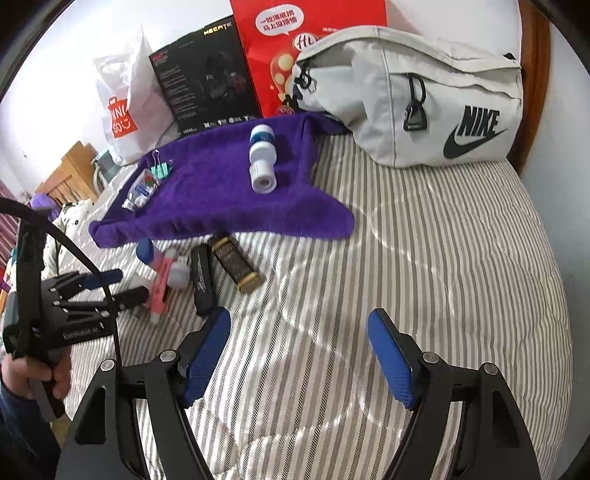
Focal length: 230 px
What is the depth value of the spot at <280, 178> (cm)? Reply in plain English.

Approximately 27.2 cm.

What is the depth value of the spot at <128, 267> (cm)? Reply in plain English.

Approximately 24.5 cm.

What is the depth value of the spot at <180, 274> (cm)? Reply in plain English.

Approximately 20.1 cm.

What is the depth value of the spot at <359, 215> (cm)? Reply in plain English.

Approximately 22.8 cm.

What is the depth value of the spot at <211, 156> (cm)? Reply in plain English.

Approximately 34.1 cm.

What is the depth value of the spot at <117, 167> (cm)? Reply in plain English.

Approximately 46.9 cm.

